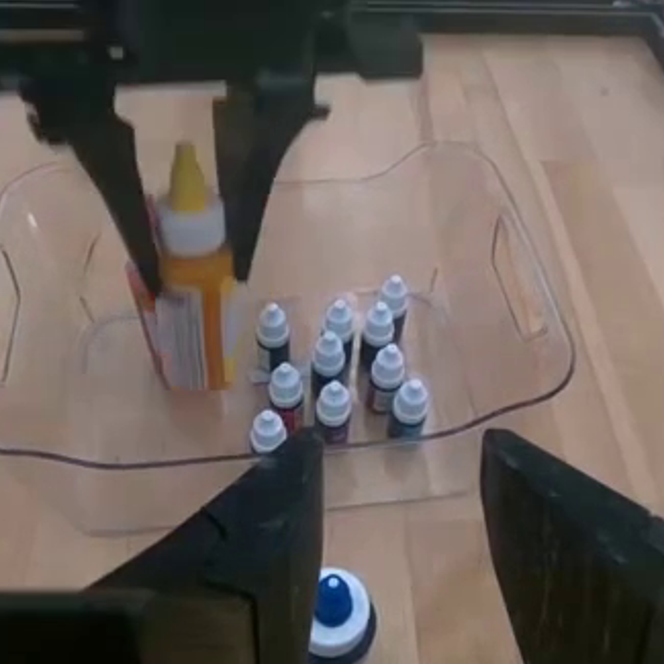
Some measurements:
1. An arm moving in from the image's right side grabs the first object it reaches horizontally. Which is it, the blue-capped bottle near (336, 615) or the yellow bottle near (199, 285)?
the blue-capped bottle
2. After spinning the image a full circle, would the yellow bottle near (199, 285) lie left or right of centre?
left
